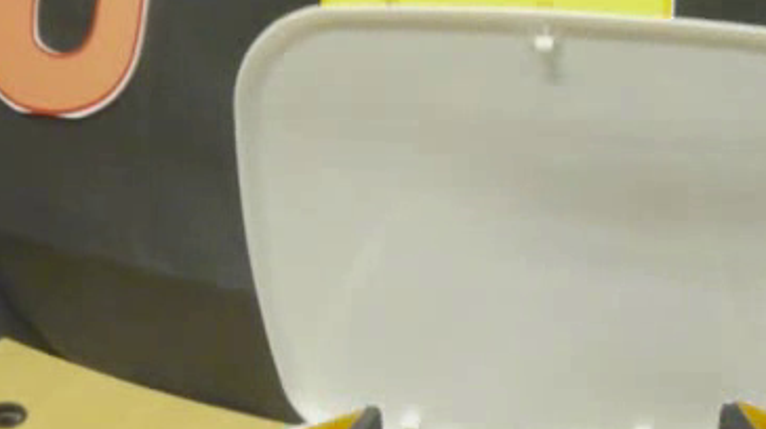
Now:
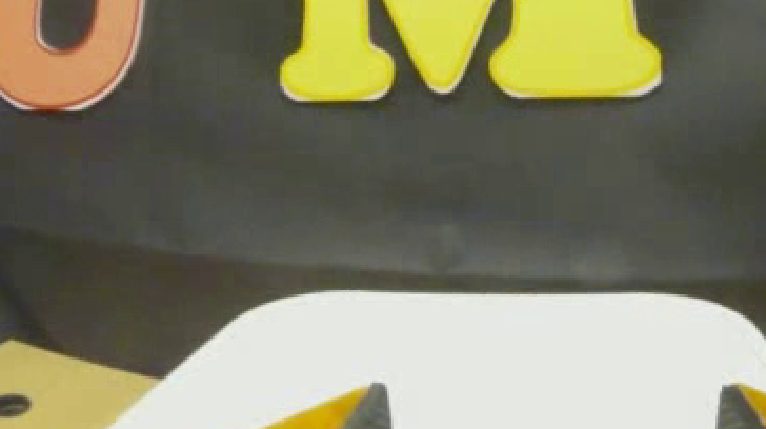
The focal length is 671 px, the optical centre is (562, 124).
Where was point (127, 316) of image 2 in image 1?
[124, 329]
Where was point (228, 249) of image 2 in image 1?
[229, 276]
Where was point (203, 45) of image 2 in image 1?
[208, 60]
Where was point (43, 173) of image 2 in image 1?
[40, 180]
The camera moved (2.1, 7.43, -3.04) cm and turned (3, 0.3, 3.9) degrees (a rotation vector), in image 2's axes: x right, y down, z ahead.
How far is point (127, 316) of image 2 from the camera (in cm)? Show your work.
Match in image 1: (124, 329)
Lens distortion: too large to triangulate
Estimated depth ~ 60.1 cm
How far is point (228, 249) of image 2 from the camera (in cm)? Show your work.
Match in image 1: (229, 276)
Lens distortion: too large to triangulate
Estimated depth ~ 58.9 cm
